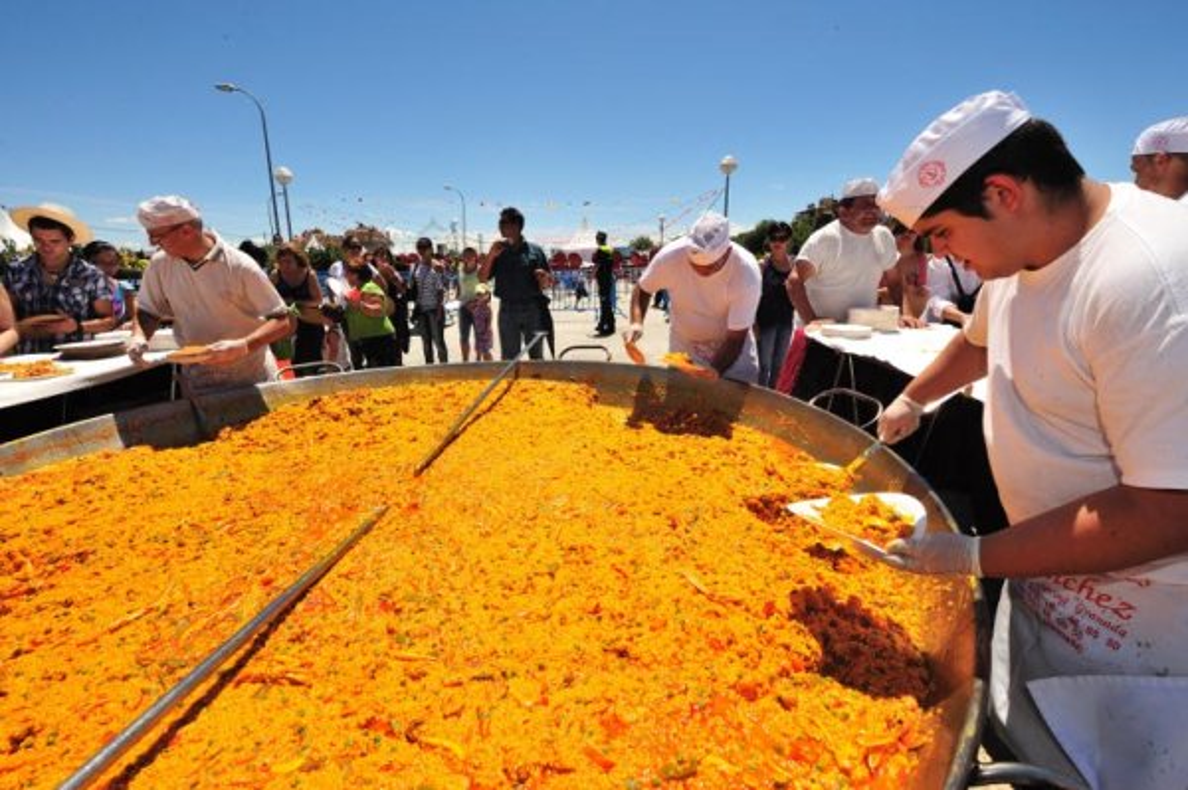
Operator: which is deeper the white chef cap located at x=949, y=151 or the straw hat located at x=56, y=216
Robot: The straw hat.
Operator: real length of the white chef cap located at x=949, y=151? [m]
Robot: 0.27 meters.
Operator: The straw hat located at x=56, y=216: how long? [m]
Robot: 0.36 meters.
